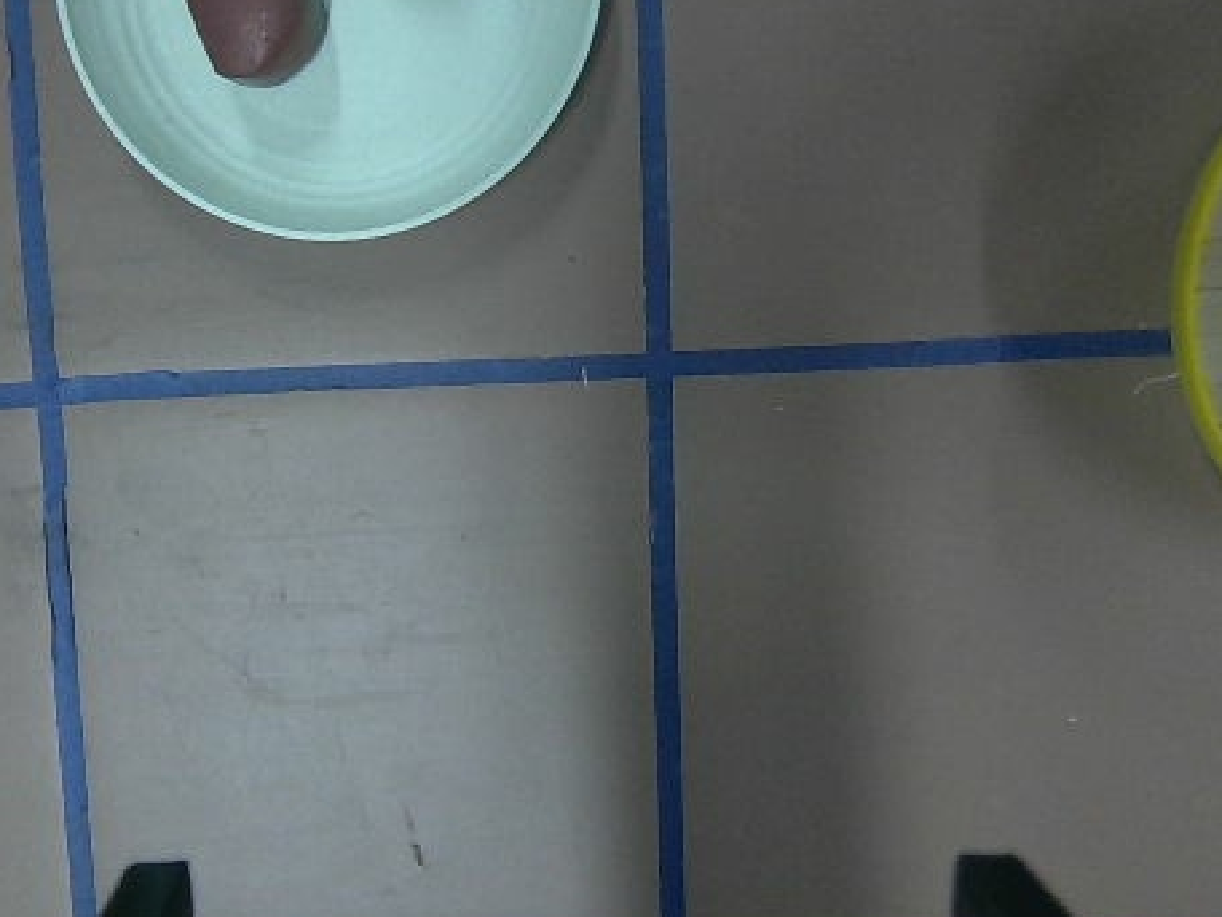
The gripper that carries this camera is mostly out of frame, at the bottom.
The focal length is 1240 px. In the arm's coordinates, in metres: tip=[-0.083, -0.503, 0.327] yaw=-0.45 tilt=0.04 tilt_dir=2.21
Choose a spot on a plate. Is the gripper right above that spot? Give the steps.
Plate: pixel (456, 41)
Where the gripper would land: (531, 513)
Offset right in the picture ≈ -0.027 m
Offset up in the picture ≈ 0.181 m
Picture right, in the arm's axes = (cos(yaw), sin(yaw)) = (cos(-0.45), sin(-0.45)) = (0.900, -0.435)
Picture up, in the arm's axes = (-sin(yaw), cos(yaw)) = (0.435, 0.900)
Move = offset right * picture right + offset up * picture up = -0.027 * (0.900, -0.435) + 0.181 * (0.435, 0.900) = (0.054, 0.175) m
Goal = tip + move = (-0.083, -0.503) + (0.054, 0.175) = (-0.029, -0.328) m
Distance to move = sqrt(0.054^2 + 0.175^2) = 0.183 m
Lined up (within 0.02 m)? 0.183 >= 0.02, so no
